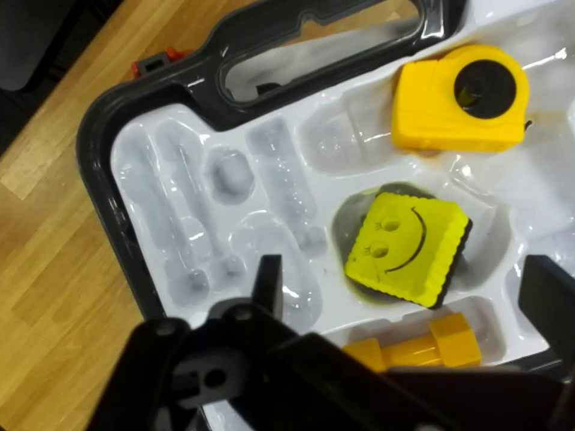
Prompt: Farther one, the spot at pixel (269, 295) or the spot at pixel (333, 172)?
Response: the spot at pixel (333, 172)

Prompt: How far into the scene is the spot at pixel (221, 134), counting from the camera? A rough figure will do.
Response: 22 centimetres

Prompt: Could you estimate how far the spot at pixel (21, 354) is from the camera? A rough figure will do.
Response: 44 centimetres

Prompt: Tell me how far into the scene the spot at pixel (182, 102) sits, measured from the camera. A rough figure will do.
Response: 23 centimetres

Prompt: Estimate the camera's range to the spot at pixel (386, 207). A rough figure will do.
Response: 22 centimetres

Prompt: the camera and the spot at pixel (569, 177) more than 9 centimetres apart?
Response: yep

Prompt: Using depth, how far is the spot at pixel (333, 172) from the spot at pixel (269, 295)? A rough figure will do.
Response: 10 centimetres

